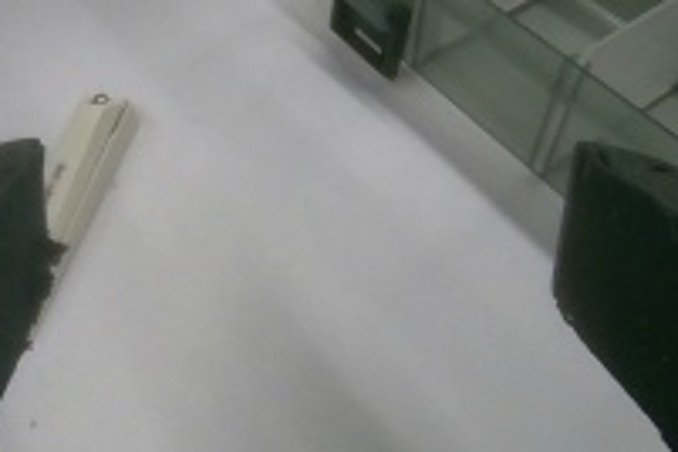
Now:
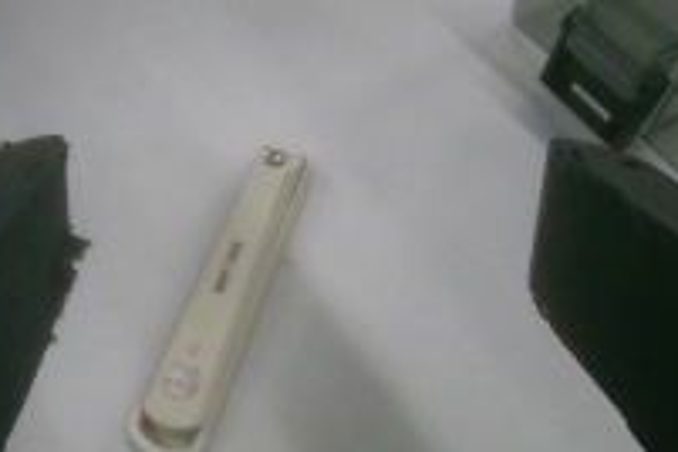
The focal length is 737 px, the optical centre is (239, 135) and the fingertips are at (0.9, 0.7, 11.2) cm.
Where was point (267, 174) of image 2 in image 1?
[90, 111]
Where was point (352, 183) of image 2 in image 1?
[172, 121]
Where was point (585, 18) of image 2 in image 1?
out of view
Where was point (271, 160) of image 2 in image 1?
[95, 101]
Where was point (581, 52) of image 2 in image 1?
out of view
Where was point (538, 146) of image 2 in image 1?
[334, 85]
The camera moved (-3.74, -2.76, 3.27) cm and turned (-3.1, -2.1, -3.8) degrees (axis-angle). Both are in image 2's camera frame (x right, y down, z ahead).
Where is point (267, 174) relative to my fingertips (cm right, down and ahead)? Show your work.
In image 1: (90, 111)
Lens distortion: small
With the camera's turn undone = (90, 111) rotated by (3.1, 2.1, 3.8) degrees = (121, 62)
Disparity in x = 121 − 267 = -146 px
Pixels from centre = 121 − 239 = -118 px
Depth = (focal length × move right − pixels from centre × move ahead) ÷ disparity = (737 × (-3.74) − (-118) × 3.27) ÷ (-146) = (-2756.38 − (-385.86)) ÷ (-146) = -2370.52 ÷ (-146) = 16.2 cm
Right of the camera = (x − centre x) × depth ÷ focal length = (267 − 239) × 16.2 ÷ 737 = 0.6 cm
Down from the camera = (y − centre y) × depth ÷ focal length = (174 − 135) × 16.2 ÷ 737 = 0.9 cm
From the fingertips = (right, down, depth) − fingertips = (0.6, 0.9, 16.2) − (0.9, 0.7, 11.2) = (-0.3, 0.2, 5.0) cm
Is that point where the fingertips would close? no
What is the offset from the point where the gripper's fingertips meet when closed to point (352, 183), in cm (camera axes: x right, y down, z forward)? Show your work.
In image 1: (172, 121)
Lens distortion: small
With the camera's turn undone = (172, 121) rotated by (3.1, 2.1, 3.8) degrees = (201, 78)
Disparity in x = 201 − 352 = -151 px
Pixels from centre = 201 − 239 = -38 px
Depth = (focal length × move right − pixels from centre × move ahead) ÷ disparity = (737 × (-3.74) − (-38) × 3.27) ÷ (-151) = (-2756.38 − (-124.26)) ÷ (-151) = -2632.12 ÷ (-151) = 17.4 cm
Right of the camera = (x − centre x) × depth ÷ focal length = (352 − 239) × 17.4 ÷ 737 = 2.7 cm
Down from the camera = (y − centre y) × depth ÷ focal length = (183 − 135) × 17.4 ÷ 737 = 1.1 cm
From the fingertips = (right, down, depth) − fingertips = (2.7, 1.1, 17.4) − (0.9, 0.7, 11.2) = (1.8, 0.4, 6.2) cm
Is that point where the fingertips would close? no
